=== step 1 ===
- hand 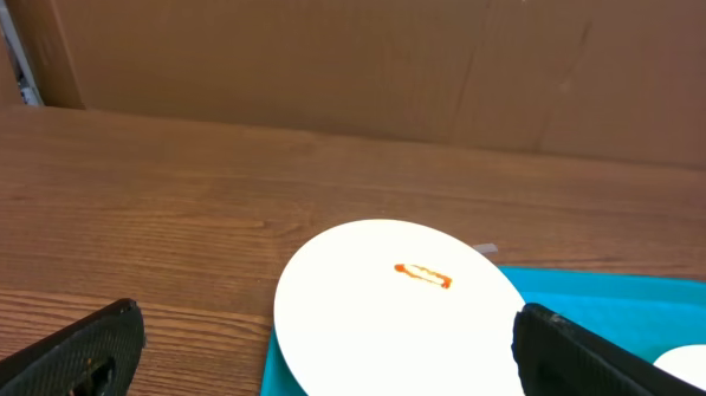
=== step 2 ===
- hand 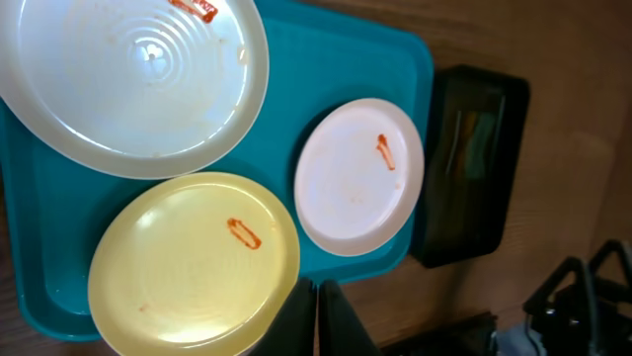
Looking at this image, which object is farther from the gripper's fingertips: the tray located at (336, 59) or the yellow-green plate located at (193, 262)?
the tray
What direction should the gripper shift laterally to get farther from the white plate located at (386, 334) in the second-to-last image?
left
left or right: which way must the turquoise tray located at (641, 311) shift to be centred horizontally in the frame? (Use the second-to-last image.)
left
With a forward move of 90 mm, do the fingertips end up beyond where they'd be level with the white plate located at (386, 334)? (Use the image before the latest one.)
nope
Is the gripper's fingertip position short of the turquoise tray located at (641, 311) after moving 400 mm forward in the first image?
nope
